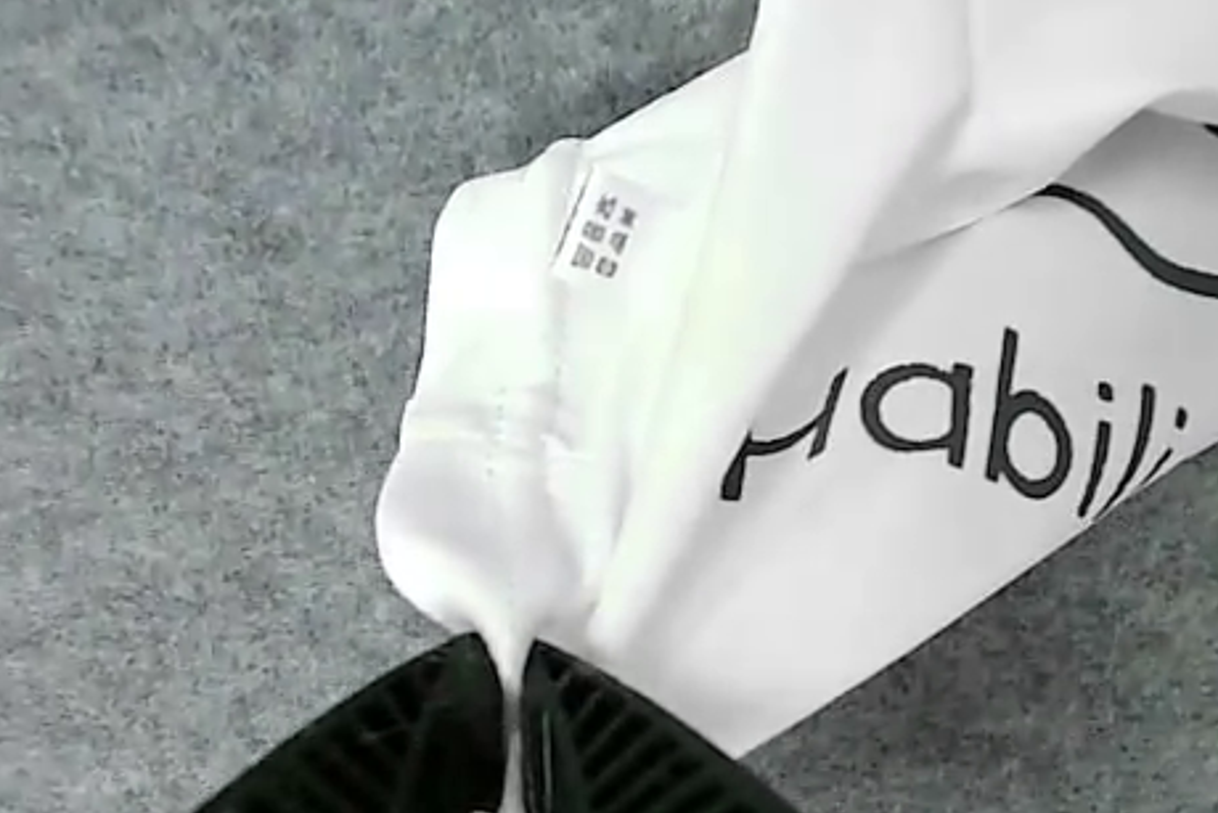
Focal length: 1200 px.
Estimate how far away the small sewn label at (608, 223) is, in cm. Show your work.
Actual span ≈ 1.5 cm
Opposite edges: (586, 278), (625, 182)
Span in the image = sqrt((625 - 586)^2 + (278 - 182)^2) = 104 px
Depth = focal length * actual span / span in the image = 1200 * 1.5 / 104 = 17.3 cm
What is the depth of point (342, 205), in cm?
21.3
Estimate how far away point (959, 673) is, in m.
0.25
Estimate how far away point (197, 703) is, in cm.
25.2
